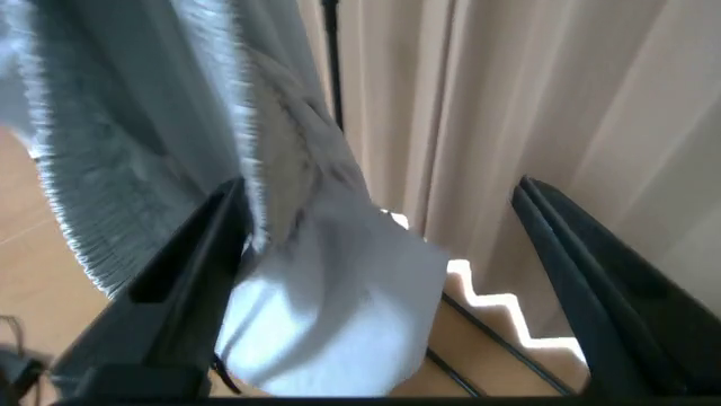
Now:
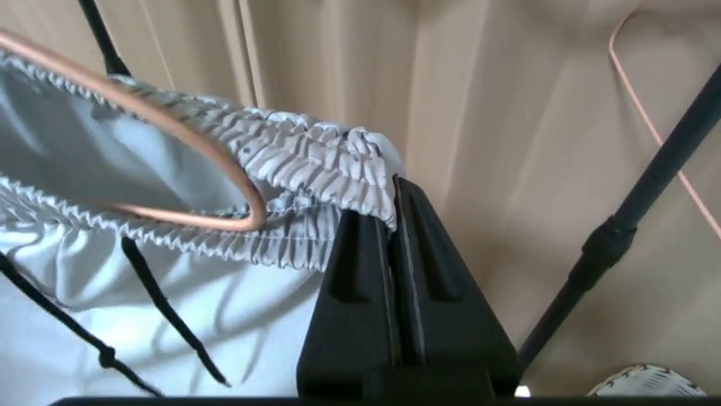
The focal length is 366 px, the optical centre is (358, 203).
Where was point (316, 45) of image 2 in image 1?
out of view
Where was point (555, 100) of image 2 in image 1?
out of view
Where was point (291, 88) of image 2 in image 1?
[504, 27]
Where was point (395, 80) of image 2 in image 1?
[647, 28]
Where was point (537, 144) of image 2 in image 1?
out of view
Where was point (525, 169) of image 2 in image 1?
out of view
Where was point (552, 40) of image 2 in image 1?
out of view
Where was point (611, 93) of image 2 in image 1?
out of view
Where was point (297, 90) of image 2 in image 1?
[511, 30]
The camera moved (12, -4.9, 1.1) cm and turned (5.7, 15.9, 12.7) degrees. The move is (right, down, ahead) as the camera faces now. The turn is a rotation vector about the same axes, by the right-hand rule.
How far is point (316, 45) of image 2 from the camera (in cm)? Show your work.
In image 1: out of view, so can't triangulate
Estimated depth ~ 56.9 cm
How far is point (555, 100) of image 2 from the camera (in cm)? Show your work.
In image 1: out of view, so can't triangulate
Estimated depth ~ 49.0 cm
